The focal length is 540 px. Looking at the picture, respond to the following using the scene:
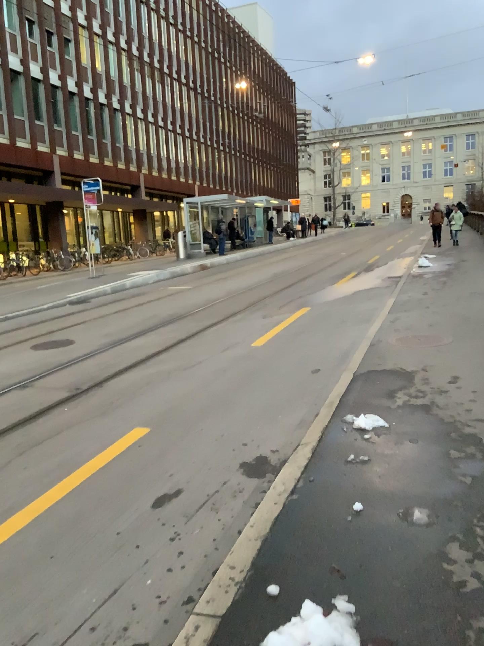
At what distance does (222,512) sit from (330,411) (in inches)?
59.1

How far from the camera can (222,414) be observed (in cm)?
470

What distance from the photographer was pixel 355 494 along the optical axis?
116 inches

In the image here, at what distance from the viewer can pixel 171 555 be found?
271cm

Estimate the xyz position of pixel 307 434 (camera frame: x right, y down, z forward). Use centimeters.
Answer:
(49, 86, 392)

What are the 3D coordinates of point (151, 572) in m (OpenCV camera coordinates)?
(-0.43, 1.24, 2.59)

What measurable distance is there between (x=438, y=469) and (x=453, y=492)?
27 cm

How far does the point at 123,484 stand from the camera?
353cm

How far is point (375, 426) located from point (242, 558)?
168cm

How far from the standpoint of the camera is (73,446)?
13.8 ft

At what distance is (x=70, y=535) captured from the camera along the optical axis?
2986 mm

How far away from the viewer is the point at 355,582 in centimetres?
224

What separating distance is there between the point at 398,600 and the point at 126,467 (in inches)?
86.5

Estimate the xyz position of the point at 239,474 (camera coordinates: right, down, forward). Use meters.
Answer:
(-0.01, 1.04, 3.53)

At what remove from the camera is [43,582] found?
2588 millimetres

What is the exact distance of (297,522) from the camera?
275 cm
